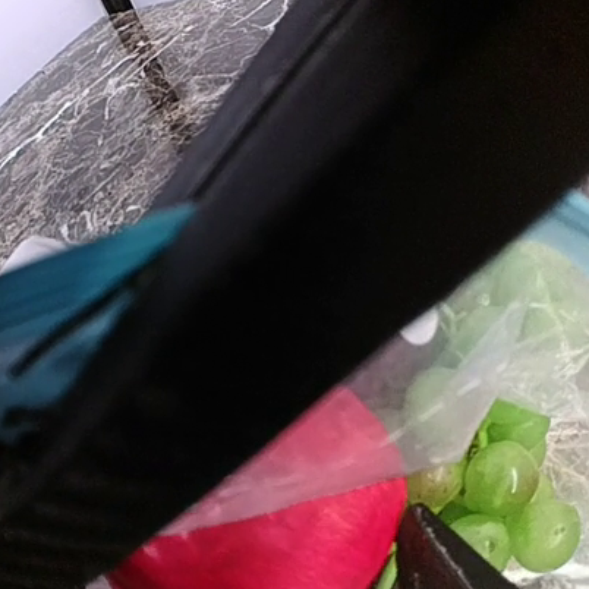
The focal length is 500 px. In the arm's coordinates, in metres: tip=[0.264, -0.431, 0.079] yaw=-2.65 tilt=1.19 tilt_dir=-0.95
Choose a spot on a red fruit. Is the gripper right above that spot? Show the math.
Red fruit: pixel (304, 560)
Going straight down, the gripper lands at: (242, 535)
Error right in the image: about 0.014 m
Error up in the image: about -0.008 m
Image right, in the arm's axes = (cos(yaw), sin(yaw)) = (cos(-2.65), sin(-2.65)) = (-0.882, -0.472)
Image up, in the arm's axes = (-sin(yaw), cos(yaw)) = (0.472, -0.882)
Move = error right * image right + error up * image up = 0.014 * (-0.882, -0.472) + (-0.008) * (0.472, -0.882) = (-0.016, 0.000) m
Target = tip + move = (0.264, -0.431) + (-0.016, 0.000) = (0.248, -0.431) m
Length of the move = sqrt((-0.016)^2 + 0.000^2) = 0.016 m
Lined up (within 0.02 m)? 0.016 < 0.02, so yes
